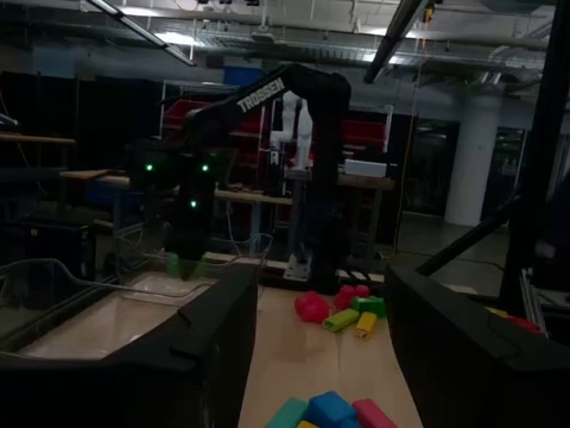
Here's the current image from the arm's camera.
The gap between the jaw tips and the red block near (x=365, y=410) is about 35 centimeters.
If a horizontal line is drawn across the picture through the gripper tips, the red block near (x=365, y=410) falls below it.
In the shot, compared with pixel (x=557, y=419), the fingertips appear higher.
